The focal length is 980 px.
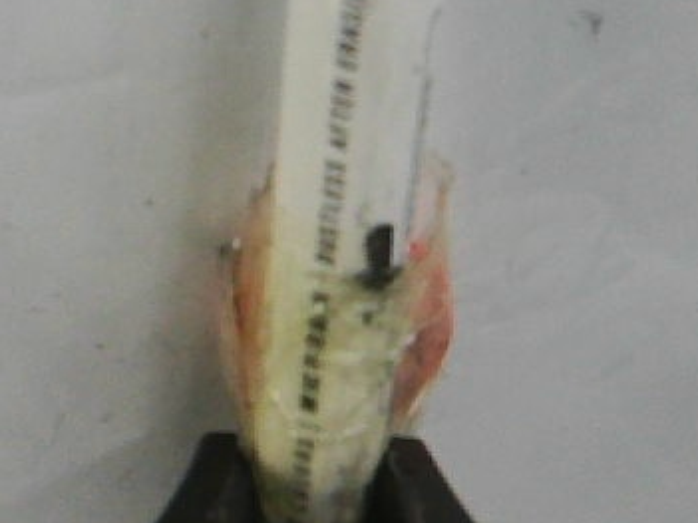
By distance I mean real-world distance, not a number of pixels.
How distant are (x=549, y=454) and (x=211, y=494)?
0.09m

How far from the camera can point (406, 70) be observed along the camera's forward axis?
95 mm

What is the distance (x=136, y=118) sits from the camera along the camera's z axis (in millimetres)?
109

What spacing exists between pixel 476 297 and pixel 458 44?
3.9 cm

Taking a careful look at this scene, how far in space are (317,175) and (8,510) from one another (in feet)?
0.22

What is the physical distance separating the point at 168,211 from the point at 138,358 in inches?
0.82

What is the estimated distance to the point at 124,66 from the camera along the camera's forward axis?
0.11 metres

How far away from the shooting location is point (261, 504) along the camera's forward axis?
0.353 ft

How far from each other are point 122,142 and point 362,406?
4.0 centimetres

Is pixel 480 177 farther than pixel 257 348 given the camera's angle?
Yes

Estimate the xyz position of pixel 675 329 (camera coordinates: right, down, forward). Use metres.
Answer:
(0.053, 0.011, 0.163)

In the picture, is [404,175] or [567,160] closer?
[404,175]

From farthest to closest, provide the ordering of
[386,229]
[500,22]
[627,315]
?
[627,315] > [500,22] > [386,229]

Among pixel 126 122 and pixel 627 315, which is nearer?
pixel 126 122

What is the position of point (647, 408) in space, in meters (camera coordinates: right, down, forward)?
(0.051, 0.025, 0.170)

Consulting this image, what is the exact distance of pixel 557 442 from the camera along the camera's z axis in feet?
0.54

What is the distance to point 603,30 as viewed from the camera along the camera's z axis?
0.421ft

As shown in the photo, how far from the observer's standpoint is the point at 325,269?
0.10 metres

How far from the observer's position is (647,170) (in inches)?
5.63

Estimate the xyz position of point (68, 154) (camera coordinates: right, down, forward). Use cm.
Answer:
(-3.1, -1.2, 10.8)

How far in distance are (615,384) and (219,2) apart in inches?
3.73

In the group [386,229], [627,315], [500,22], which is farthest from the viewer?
[627,315]

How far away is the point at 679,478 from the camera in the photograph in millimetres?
184
